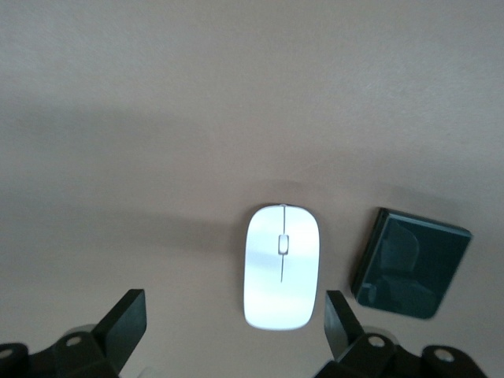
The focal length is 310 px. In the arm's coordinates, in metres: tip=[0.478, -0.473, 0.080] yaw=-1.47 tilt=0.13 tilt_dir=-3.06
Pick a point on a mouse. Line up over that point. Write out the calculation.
Mouse: pixel (281, 266)
Spot straight below the gripper: (241, 245)
Gap right in the picture ≈ 0.031 m
Gap up in the picture ≈ -0.006 m
Picture right, in the arm's axes = (cos(yaw), sin(yaw)) = (cos(-1.47), sin(-1.47)) = (0.101, -0.995)
Picture up, in the arm's axes = (-sin(yaw), cos(yaw)) = (0.995, 0.101)
Move = gap right * picture right + gap up * picture up = 0.031 * (0.101, -0.995) + (-0.006) * (0.995, 0.101) = (-0.003, -0.031) m
New position = tip + move = (0.478, -0.473) + (-0.003, -0.031) = (0.475, -0.504) m
Distance to move = sqrt((-0.003)^2 + (-0.031)^2) = 0.031 m
Lined up already (within 0.02 m)? 0.031 >= 0.02, so no
